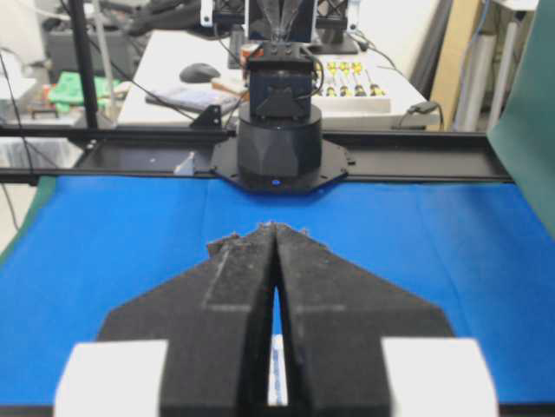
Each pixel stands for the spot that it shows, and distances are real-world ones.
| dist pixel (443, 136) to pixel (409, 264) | 36.1 cm |
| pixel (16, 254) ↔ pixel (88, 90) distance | 40.9 cm |
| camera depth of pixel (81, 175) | 83.3 cm |
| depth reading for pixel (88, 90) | 96.9 cm |
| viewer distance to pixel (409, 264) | 62.5 cm |
